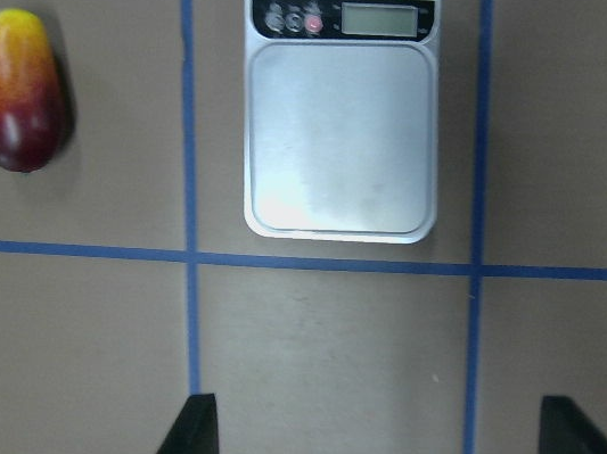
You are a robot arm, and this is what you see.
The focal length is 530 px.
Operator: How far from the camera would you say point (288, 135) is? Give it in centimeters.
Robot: 41.3 centimeters
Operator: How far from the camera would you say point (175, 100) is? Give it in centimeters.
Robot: 45.1 centimeters
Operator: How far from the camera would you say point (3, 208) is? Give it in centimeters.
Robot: 47.4 centimeters
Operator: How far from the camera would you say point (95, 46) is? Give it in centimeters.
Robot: 45.1 centimeters
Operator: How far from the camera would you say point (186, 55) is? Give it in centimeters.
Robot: 44.6 centimeters
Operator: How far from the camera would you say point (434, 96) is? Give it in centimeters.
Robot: 40.1 centimeters
